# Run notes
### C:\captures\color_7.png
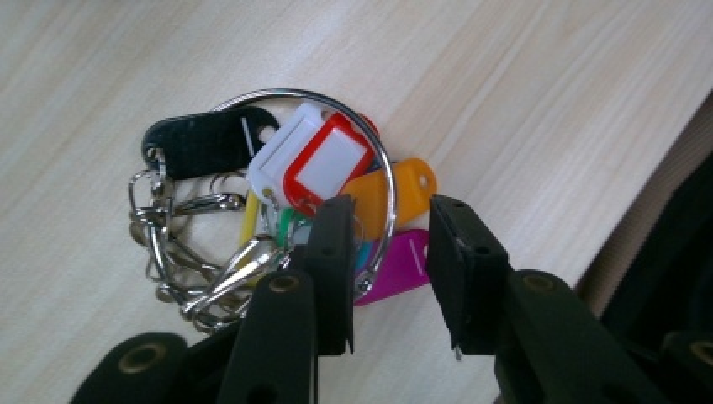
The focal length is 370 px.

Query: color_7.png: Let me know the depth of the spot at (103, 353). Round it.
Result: 13 centimeters.
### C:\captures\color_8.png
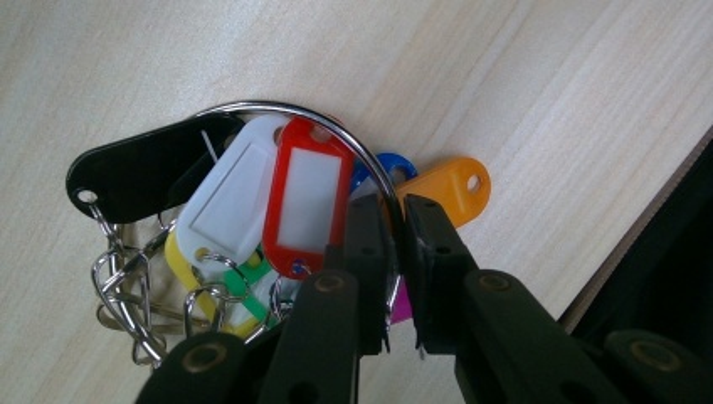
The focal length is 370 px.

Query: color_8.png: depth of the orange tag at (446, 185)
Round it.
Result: 11 centimeters.
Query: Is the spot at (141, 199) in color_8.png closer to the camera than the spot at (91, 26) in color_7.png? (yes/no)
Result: Yes.
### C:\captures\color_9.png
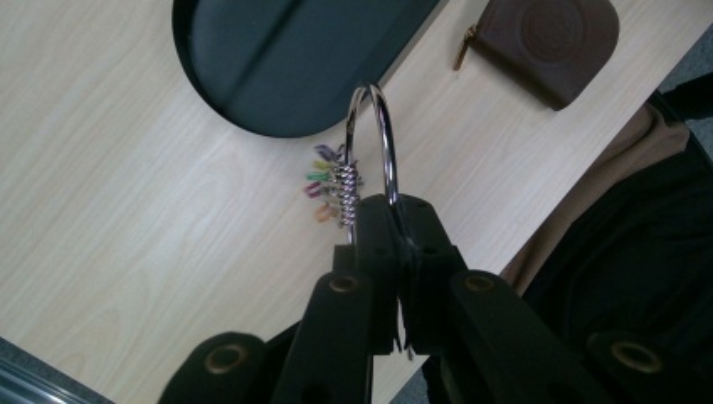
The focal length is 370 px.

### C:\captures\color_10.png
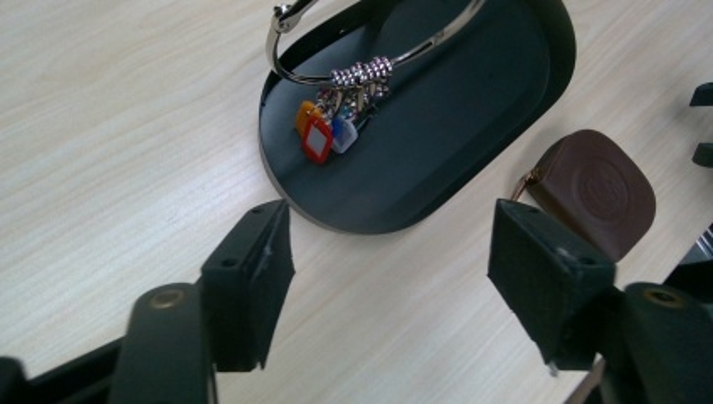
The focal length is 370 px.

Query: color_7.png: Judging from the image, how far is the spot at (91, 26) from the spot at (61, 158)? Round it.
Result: 5 centimeters.
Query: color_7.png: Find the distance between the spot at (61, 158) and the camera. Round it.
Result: 13 centimeters.
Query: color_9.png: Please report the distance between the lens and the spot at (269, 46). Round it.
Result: 29 centimeters.
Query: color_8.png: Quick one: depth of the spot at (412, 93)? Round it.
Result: 11 centimeters.
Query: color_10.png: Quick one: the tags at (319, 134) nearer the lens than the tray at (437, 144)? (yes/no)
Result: Yes.
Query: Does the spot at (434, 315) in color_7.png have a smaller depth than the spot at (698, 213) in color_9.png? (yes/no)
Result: Yes.
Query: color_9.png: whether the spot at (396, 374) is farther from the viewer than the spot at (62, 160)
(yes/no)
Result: Yes.
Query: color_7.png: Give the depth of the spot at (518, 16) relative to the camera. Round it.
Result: 15 centimeters.
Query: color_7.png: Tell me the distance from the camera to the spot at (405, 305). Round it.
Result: 15 centimeters.
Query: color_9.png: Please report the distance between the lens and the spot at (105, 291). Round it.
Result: 30 centimeters.
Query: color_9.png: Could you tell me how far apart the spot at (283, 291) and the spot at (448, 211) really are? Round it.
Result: 16 centimeters.
